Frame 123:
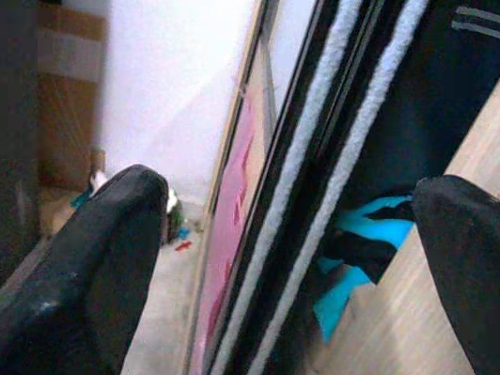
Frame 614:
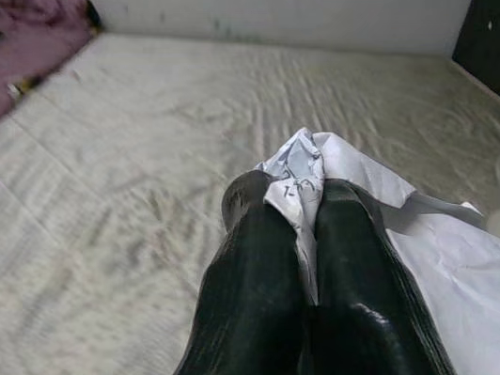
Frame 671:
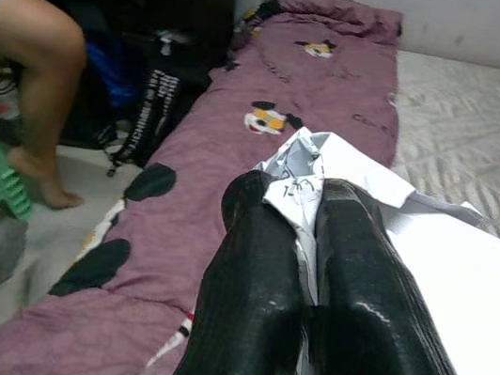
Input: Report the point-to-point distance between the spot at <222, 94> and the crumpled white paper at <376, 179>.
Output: 77.1cm
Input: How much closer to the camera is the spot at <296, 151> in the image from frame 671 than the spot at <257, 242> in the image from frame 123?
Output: 21.9cm
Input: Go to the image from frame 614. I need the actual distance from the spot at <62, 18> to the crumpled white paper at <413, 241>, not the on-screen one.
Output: 132.8cm
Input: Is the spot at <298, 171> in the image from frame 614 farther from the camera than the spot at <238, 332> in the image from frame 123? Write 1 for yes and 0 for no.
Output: 0
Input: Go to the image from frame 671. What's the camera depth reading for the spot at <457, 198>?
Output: 66.8cm
